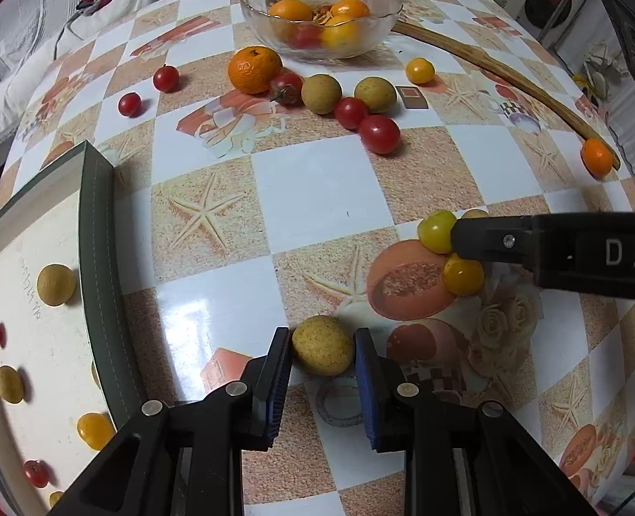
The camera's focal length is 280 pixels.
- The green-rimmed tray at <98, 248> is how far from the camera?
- I'd say 11.8 centimetres.
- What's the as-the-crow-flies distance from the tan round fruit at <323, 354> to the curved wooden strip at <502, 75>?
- Around 29.6 centimetres, point to point.
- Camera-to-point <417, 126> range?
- The depth is 16.5 centimetres.
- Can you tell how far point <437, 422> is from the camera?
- About 6.1 centimetres from the camera.
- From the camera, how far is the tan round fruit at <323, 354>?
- Its depth is about 10.4 centimetres.
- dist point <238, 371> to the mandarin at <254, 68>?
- Around 17.6 centimetres, point to point.
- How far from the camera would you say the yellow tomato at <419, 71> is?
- I'd say 16.5 centimetres.
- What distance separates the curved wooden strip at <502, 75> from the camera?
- Around 18.9 centimetres.
